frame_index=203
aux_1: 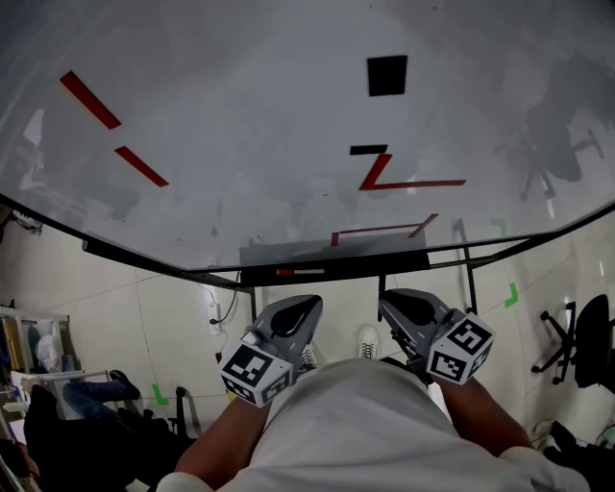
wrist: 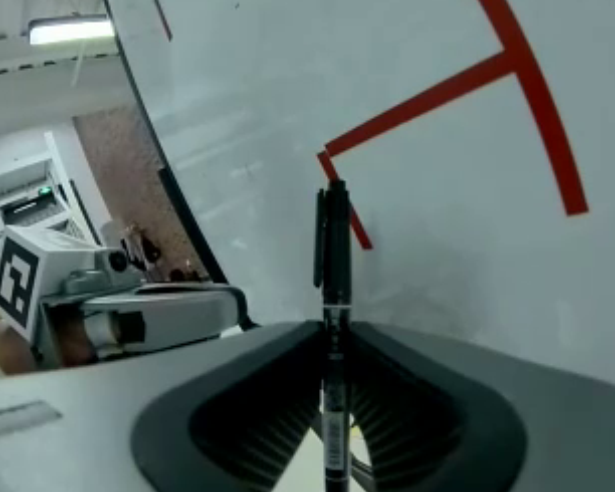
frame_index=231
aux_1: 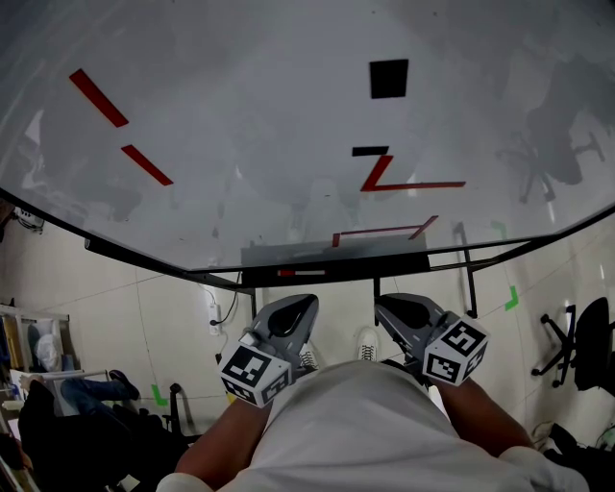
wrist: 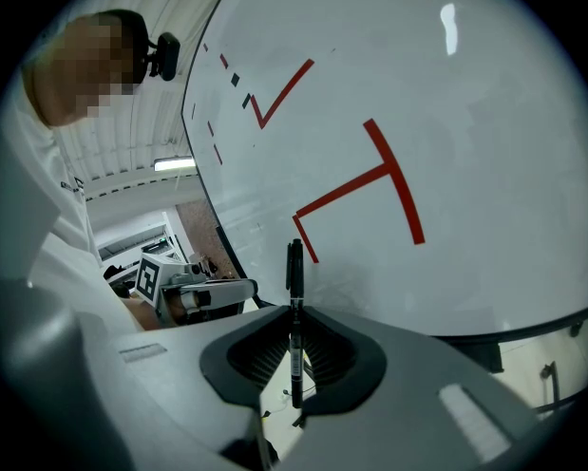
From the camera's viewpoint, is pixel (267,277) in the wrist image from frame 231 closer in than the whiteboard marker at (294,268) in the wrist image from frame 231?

no

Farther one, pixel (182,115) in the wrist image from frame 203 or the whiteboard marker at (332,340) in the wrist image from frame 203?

pixel (182,115) in the wrist image from frame 203

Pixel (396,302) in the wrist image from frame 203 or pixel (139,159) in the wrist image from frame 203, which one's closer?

pixel (396,302) in the wrist image from frame 203

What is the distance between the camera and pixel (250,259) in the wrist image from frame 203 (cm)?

40.4 centimeters

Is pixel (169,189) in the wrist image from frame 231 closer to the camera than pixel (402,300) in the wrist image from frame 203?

no

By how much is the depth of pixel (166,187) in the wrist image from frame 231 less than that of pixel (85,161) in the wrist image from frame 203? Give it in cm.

258.6 centimeters

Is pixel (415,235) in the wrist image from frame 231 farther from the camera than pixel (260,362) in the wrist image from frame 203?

yes

